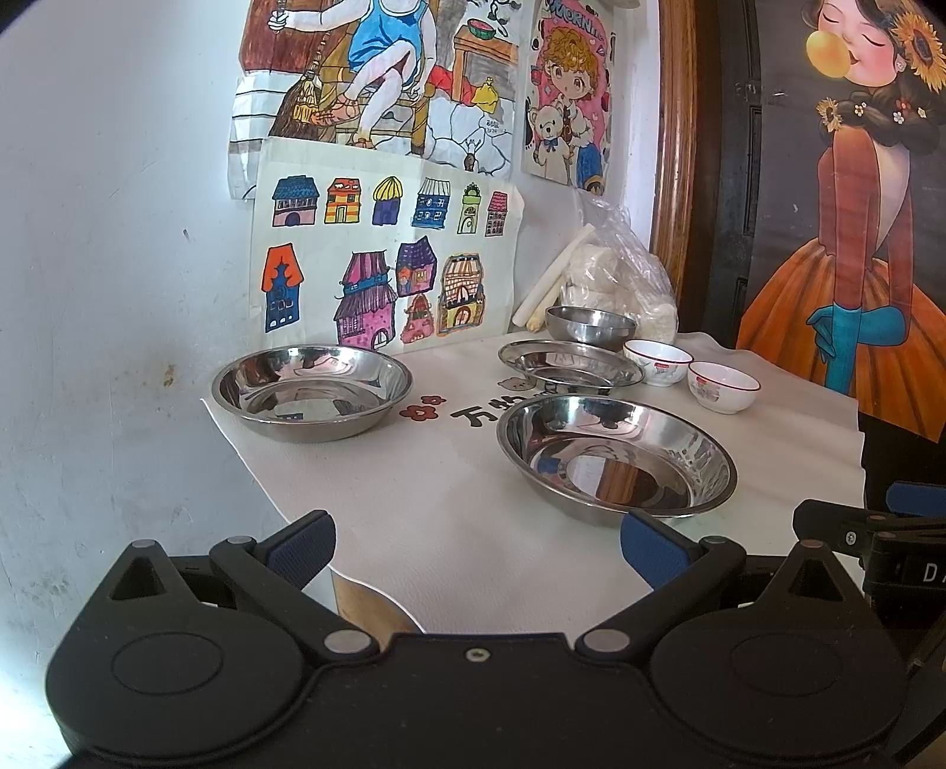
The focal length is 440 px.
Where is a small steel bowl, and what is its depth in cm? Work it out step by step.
Pixel: (569, 324)
Edges: (546, 319), (633, 335)
Apparent span = √((633 - 546)² + (335 - 319)²) = 88 px
True span ≈ 11.6 cm
Distance from the camera = focal length · true span / apparent span = 440 · 11.6 / 88 = 58.0 cm
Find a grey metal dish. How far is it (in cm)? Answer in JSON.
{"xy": [602, 458], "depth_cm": 31.4}
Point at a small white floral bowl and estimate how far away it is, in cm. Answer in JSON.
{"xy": [721, 388], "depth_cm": 40.8}
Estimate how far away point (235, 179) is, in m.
0.304
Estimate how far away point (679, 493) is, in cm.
27.5
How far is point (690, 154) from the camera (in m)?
0.669
